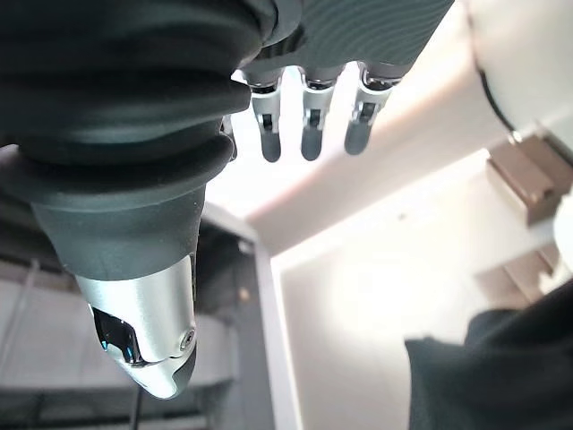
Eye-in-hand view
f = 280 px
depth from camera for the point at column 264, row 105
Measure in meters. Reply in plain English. The point at column 264, row 105 is at a depth of 0.147 meters.
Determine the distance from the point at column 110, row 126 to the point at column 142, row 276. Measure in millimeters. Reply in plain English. The distance separating the point at column 110, row 126 and the point at column 142, row 276 is roughly 39 millimeters.
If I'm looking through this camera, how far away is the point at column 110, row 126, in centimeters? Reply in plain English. From the lens, the point at column 110, row 126 is about 4.4 centimeters away.
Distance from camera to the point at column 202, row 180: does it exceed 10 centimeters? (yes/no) No.
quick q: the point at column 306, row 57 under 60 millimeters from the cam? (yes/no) No.
